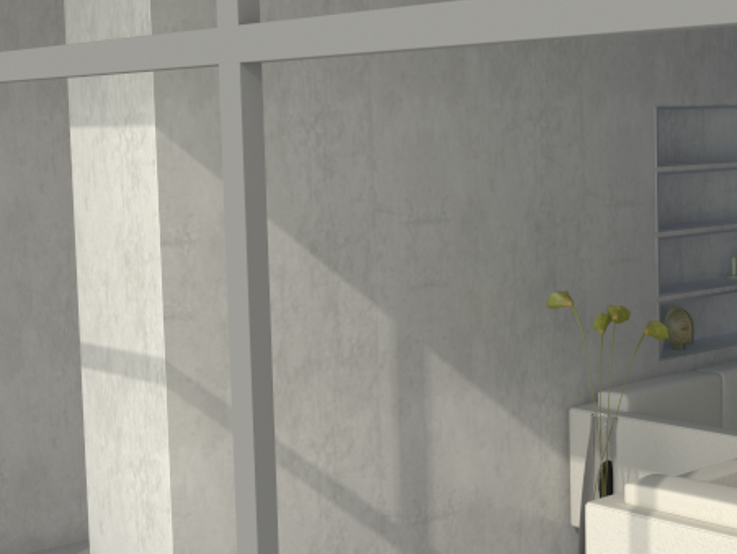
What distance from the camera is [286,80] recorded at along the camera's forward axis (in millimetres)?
4376

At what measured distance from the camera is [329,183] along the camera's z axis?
451cm

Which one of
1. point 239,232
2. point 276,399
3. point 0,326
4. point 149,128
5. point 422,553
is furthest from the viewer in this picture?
point 0,326

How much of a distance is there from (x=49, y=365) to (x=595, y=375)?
6.97 feet

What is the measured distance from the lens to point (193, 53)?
2015 mm

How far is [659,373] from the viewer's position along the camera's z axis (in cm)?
560

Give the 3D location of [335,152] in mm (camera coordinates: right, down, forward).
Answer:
(-100, -387, 4513)

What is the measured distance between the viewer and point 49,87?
5.68 meters

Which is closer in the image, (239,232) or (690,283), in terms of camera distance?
(239,232)

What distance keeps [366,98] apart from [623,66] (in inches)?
49.3

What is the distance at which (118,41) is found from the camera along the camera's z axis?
2.17 m

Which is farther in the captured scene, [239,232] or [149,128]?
[149,128]

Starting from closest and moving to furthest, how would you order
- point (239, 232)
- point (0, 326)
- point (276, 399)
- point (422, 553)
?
1. point (239, 232)
2. point (276, 399)
3. point (422, 553)
4. point (0, 326)

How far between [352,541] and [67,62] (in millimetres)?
2678

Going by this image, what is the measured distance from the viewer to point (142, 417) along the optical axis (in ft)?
14.1

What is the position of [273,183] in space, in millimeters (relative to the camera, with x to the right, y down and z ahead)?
(-283, -280, 4369)

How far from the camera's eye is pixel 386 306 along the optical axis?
4687 mm

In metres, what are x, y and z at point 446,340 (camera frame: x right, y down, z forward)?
(0.26, 0.21, 4.87)

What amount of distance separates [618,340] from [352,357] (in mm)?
1294

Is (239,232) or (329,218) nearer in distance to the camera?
(239,232)

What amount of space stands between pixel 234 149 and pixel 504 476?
3307 mm

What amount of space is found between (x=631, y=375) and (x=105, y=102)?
2.32 meters

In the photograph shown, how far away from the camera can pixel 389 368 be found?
4709mm
